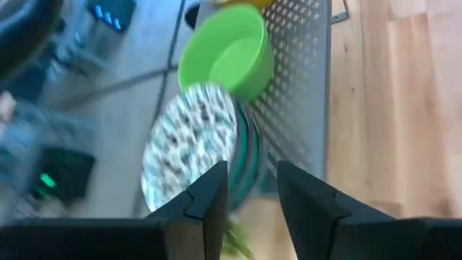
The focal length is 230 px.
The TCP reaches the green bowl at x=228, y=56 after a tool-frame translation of 2 centimeters to the left, 4 centimeters up and 23 centimeters forward.
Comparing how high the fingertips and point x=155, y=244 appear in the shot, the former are higher.
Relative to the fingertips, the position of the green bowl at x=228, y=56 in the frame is higher.
